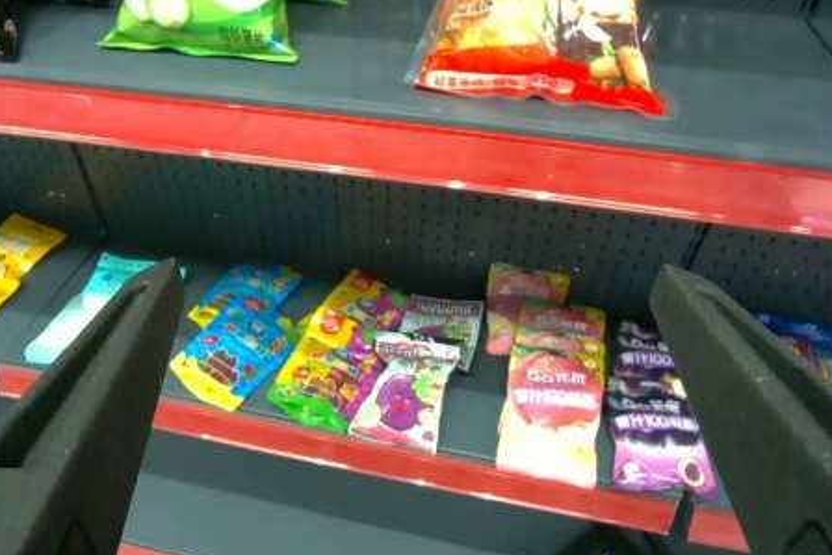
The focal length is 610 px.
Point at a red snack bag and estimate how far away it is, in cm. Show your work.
Pixel: (532, 32)
Edges: (424, 40), (639, 40)
Apparent size = 639 - 424 = 215 px
Physical size ≈ 15.4 cm
Distance from the camera = focal length * physical size / apparent size = 610 * 15.4 / 215 = 43.7 cm
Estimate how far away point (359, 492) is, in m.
1.065
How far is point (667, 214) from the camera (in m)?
0.408
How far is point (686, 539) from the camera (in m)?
0.677
